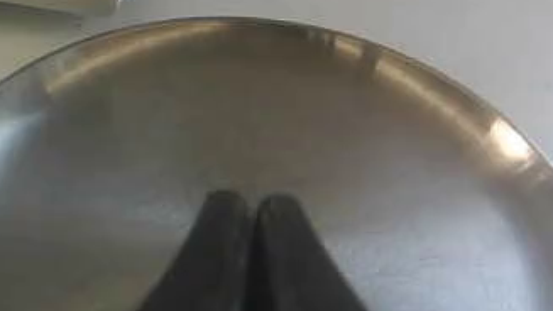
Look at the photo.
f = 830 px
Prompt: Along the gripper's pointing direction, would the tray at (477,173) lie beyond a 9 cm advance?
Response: yes

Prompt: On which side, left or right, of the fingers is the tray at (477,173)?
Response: right

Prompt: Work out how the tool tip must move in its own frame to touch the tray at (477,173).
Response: right 9.5 cm, down 10.4 cm, forward 20.8 cm

